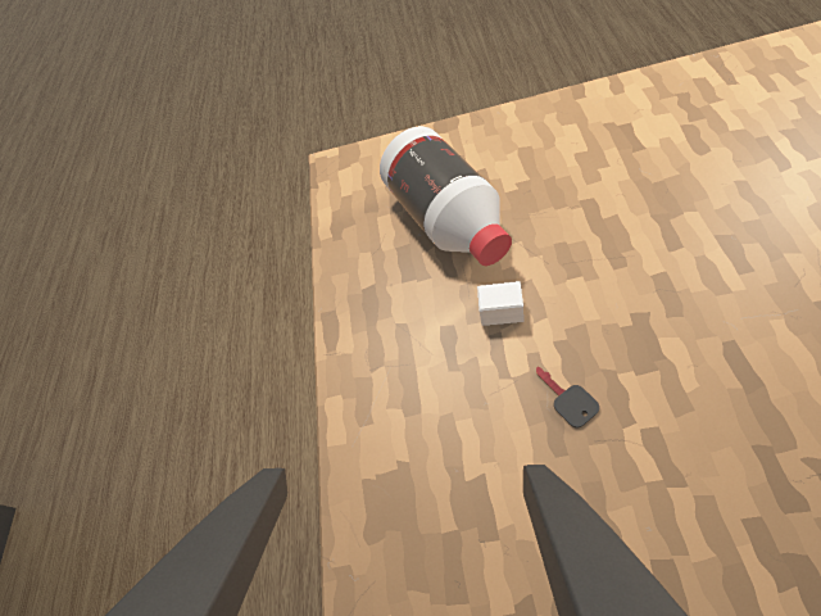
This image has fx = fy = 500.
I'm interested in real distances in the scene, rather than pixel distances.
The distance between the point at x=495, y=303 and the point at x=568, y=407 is 0.086 metres.
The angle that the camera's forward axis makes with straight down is 33°.
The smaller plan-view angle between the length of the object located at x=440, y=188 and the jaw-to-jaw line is 60°.
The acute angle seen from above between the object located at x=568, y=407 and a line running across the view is 54°.
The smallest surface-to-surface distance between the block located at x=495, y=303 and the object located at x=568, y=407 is 0.038 metres.
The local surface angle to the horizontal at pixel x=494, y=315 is 88°.
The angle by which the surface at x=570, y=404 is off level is 0°.
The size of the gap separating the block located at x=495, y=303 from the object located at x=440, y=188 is 0.018 metres.
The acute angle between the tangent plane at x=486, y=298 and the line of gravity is 89°.
